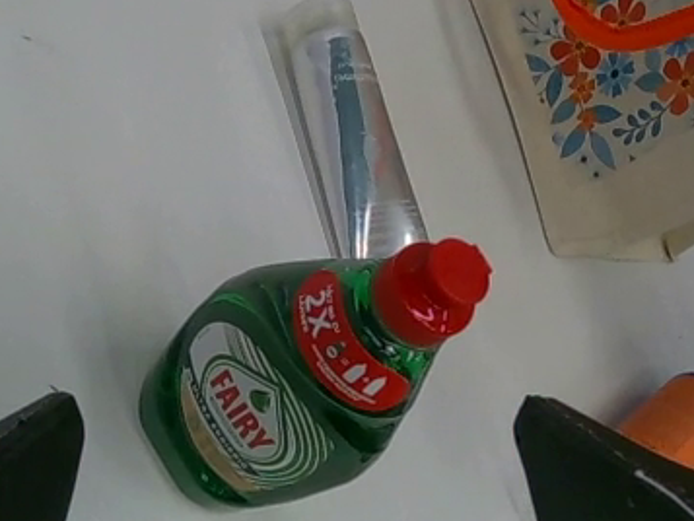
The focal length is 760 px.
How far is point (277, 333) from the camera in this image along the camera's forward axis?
10.03 inches

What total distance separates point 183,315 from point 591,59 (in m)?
0.35

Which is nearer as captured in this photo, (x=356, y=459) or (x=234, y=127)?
(x=356, y=459)

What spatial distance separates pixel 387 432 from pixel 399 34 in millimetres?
388

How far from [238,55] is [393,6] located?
158mm

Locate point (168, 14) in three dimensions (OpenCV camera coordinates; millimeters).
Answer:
(-109, -149, 466)

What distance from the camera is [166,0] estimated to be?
1.544 feet

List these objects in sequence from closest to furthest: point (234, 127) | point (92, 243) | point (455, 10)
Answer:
point (92, 243)
point (234, 127)
point (455, 10)

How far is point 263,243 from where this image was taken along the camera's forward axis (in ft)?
1.42

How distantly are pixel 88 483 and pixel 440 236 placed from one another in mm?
280

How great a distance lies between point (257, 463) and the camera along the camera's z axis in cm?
29.4

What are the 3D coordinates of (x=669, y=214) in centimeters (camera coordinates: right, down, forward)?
(21.0, -2.9, 50.5)

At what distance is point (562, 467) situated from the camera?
0.12 metres

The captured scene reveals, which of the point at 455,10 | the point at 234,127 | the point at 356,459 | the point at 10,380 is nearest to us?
the point at 356,459

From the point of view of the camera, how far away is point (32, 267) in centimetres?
35.7

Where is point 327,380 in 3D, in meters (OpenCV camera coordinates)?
(-0.006, 0.039, 0.242)

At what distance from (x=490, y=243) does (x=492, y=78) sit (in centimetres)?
15.4

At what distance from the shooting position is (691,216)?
499 millimetres

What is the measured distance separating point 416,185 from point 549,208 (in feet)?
0.38

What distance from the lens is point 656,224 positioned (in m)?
0.51

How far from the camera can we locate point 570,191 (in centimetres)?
55.9

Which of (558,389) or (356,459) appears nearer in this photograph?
(356,459)

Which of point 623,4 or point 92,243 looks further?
point 623,4
